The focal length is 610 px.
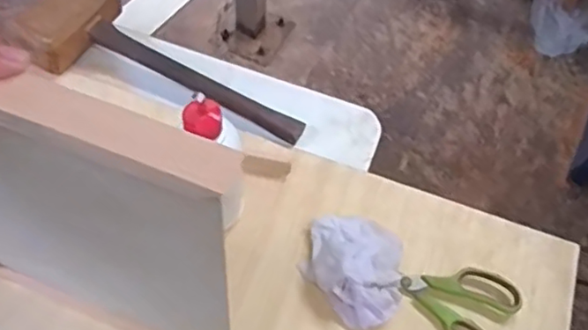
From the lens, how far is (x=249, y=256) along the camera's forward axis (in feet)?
2.228

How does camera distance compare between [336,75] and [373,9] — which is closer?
[336,75]

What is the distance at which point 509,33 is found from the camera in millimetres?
1500

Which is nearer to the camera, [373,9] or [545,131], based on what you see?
[545,131]

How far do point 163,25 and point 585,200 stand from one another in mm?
1009

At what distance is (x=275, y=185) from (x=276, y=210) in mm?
33

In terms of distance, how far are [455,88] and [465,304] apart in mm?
827

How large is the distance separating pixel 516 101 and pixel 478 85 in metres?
0.090

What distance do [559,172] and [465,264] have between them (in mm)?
715

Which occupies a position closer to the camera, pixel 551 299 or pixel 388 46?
pixel 551 299

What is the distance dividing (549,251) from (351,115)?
11.05 inches

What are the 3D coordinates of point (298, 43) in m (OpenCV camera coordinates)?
(0.010, -0.279, 1.393)

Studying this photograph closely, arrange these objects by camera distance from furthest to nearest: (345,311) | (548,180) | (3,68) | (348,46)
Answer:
(348,46)
(548,180)
(345,311)
(3,68)

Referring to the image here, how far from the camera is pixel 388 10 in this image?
153.2 cm

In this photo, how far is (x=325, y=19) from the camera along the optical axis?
148.9cm

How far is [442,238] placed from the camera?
0.703 meters

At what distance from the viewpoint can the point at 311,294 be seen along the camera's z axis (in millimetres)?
646

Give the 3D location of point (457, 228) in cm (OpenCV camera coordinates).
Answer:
(18.8, 7.3, 71.1)

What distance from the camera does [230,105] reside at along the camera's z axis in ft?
2.471

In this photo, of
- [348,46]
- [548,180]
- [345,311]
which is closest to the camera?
[345,311]

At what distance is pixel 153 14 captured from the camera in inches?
57.30

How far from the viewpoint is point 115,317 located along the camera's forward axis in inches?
24.07

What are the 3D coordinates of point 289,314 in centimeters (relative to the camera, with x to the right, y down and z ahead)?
(-0.5, 16.0, 64.8)
